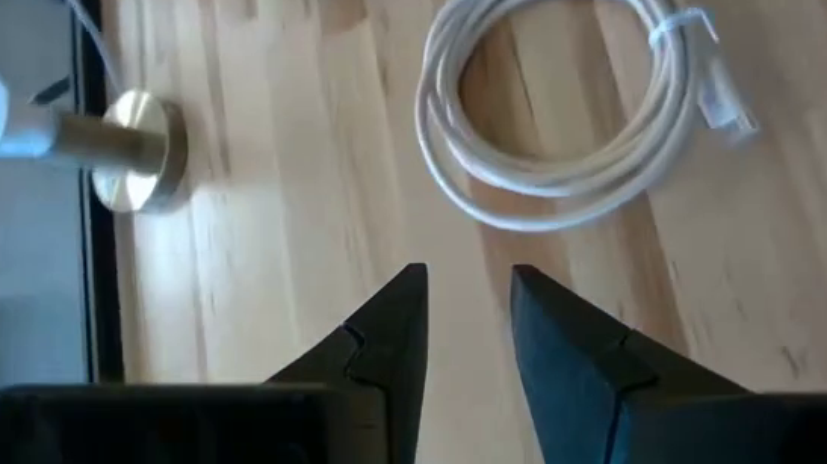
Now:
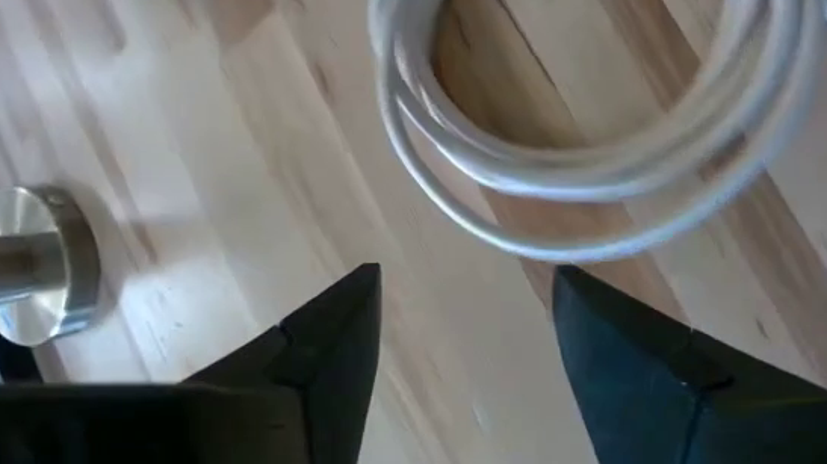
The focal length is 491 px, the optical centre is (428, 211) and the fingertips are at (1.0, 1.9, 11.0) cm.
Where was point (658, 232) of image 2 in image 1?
[569, 220]
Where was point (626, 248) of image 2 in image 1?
[543, 223]
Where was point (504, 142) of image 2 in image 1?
[490, 146]
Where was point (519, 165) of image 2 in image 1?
[495, 162]
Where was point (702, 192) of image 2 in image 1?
[603, 200]
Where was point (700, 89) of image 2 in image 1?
[620, 139]
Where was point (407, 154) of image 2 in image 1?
[424, 138]
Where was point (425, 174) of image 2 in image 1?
[433, 158]
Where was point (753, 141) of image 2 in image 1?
[640, 174]
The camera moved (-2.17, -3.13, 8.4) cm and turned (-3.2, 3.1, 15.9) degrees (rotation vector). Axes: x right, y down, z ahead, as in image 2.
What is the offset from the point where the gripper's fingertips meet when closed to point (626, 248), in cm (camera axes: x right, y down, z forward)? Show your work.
Match in image 1: (543, 223)
Lens distortion: small
Corrected for the turn = (543, 223) rotated by (3.2, -3.1, -15.9) degrees = (511, 168)
Shift in x = 511 − 626 = -115 px
Pixels from centre = 511 − 428 = 83 px
Depth = (focal length × move right − pixels from centre × move ahead) ÷ shift = (491 × (-2.17) − 83 × 8.4) ÷ (-115) = (-1065.47 − 697.2) ÷ (-115) = -1762.67 ÷ (-115) = 15.3 cm
Right of the camera = (x − centre x) × depth ÷ focal length = (626 − 428) × 15.3 ÷ 491 = 6.2 cm
Down from the camera = (y − centre y) × depth ÷ focal length = (248 − 211) × 15.3 ÷ 491 = 1.2 cm
Offset = (right, down, depth) − fingertips = (6.2, 1.2, 15.3) − (1.0, 1.9, 11.0) = (5.2, -0.7, 4.3) cm
Between the fingers? no
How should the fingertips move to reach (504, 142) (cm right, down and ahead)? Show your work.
Match in image 1: (490, 146)
Lens distortion: small
Corrected for the turn = (490, 146) rotated by (3.2, -3.1, -15.9) degrees = (440, 108)
Shift in x = 440 − 504 = -64 px
Pixels from centre = 440 − 428 = 12 px
Depth = (focal length × move right − pixels from centre × move ahead) ÷ shift = (491 × (-2.17) − 12 × 8.4) ÷ (-64) = (-1065.47 − 100.8) ÷ (-64) = -1166.27 ÷ (-64) = 18.2 cm
Right of the camera = (x − centre x) × depth ÷ focal length = (504 − 428) × 18.2 ÷ 491 = 2.8 cm
Down from the camera = (y − centre y) × depth ÷ focal length = (142 − 211) × 18.2 ÷ 491 = -2.6 cm
Offset = (right, down, depth) − fingertips = (2.8, -2.6, 18.2) − (1.0, 1.9, 11.0) = (1.8, -4.5, 7.2) cm
Between the fingers? no
